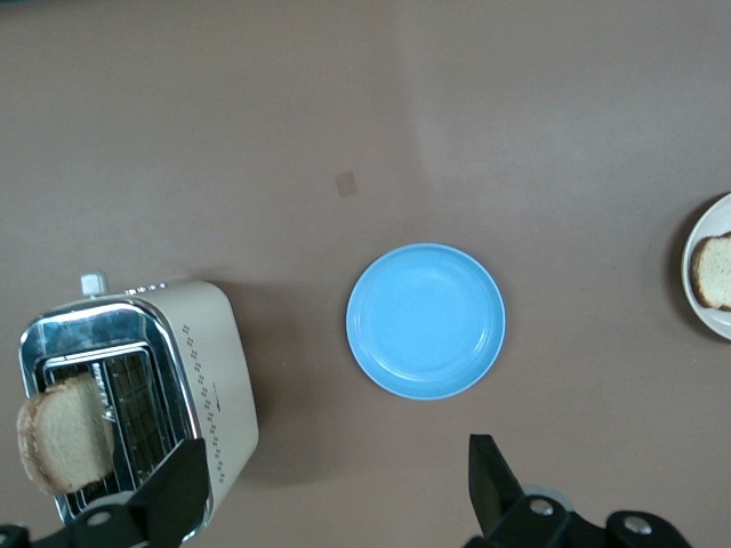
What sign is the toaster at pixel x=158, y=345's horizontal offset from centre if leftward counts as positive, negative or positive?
positive

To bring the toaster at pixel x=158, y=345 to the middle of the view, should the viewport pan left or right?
left

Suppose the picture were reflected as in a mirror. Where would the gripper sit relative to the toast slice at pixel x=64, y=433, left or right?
left

